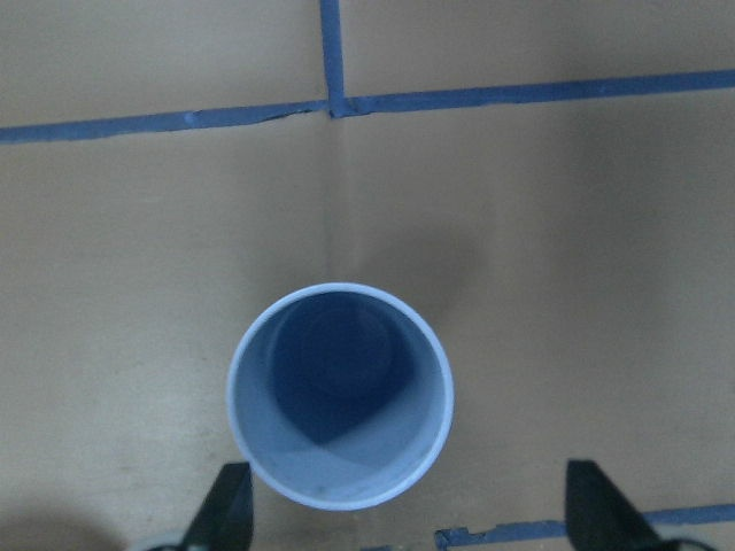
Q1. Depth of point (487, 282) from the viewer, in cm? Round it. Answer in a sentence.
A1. Looking through the camera, point (487, 282) is about 28 cm away.

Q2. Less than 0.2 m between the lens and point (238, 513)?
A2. yes

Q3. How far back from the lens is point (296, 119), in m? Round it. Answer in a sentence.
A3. Seen from the camera, point (296, 119) lies at a depth of 0.28 m.

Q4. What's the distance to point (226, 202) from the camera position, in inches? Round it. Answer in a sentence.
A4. The distance between the lens and point (226, 202) is 11 in.

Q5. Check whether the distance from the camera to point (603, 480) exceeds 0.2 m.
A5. no

